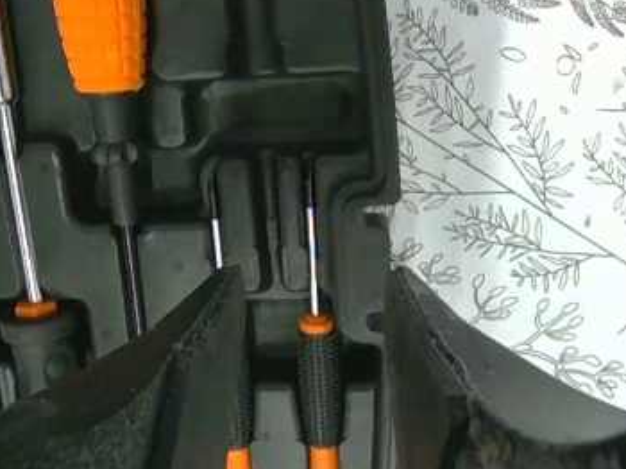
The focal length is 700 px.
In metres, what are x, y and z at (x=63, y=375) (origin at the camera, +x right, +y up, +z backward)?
(-0.084, -0.047, -0.237)

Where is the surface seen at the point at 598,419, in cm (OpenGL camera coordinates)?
(2.9, -1.9, -7.2)

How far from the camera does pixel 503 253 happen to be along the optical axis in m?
0.237

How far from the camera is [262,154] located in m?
0.218

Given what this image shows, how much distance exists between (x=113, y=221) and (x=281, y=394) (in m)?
0.079

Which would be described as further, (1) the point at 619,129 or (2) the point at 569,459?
(1) the point at 619,129

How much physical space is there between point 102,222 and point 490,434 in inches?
7.07

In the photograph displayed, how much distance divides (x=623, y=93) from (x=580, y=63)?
0.017 meters

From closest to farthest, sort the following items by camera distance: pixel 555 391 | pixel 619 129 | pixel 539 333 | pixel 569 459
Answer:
pixel 569 459, pixel 555 391, pixel 619 129, pixel 539 333

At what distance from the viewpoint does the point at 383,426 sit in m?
0.229

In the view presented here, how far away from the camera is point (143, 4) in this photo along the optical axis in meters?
0.197

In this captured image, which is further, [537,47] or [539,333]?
[539,333]

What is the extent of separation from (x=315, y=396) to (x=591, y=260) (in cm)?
10.2

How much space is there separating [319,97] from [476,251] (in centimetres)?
7.6

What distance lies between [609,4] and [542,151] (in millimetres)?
49

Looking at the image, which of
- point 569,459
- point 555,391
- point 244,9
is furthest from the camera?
point 244,9

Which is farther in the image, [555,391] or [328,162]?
[328,162]

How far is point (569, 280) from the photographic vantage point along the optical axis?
0.237 metres

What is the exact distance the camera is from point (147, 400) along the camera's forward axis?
81mm

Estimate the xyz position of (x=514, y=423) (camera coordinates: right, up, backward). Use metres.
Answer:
(0.020, -0.018, -0.069)

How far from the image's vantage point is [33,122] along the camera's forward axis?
22.0 centimetres

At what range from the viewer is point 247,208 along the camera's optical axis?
21.5cm

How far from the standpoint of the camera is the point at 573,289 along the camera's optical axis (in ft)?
0.781
